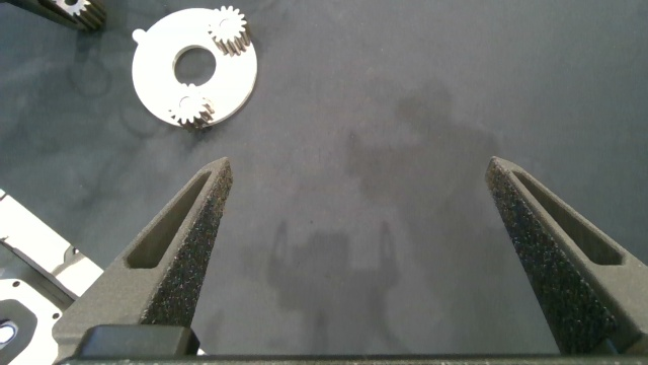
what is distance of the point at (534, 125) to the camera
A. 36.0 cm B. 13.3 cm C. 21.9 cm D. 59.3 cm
A
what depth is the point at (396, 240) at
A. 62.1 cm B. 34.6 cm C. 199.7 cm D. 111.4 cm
B
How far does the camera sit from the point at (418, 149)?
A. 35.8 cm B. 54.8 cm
A
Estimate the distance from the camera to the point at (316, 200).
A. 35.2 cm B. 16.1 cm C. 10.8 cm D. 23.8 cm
A
